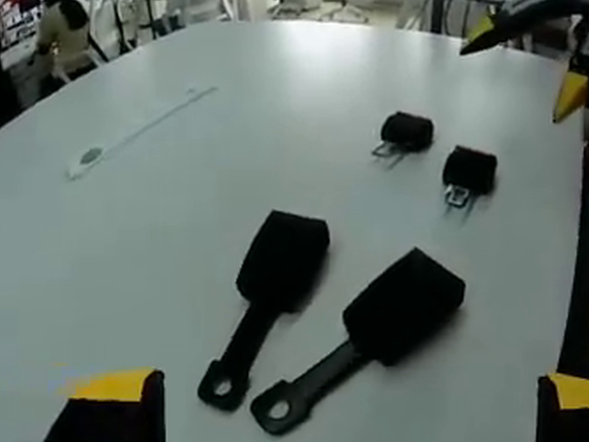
I need to know: is the spot at <355, 368> nearer the camera than the spot at <141, 155> is? Yes or no?
=> yes
Is the spot at <422, 404> nearer than 100 millimeters to the camera or not? Yes or no?
=> no
What's the depth to the spot at <136, 125>?
=> 532 millimeters
the spot at <441, 388> further from lens than the spot at <120, 233>
Yes or no?
=> no
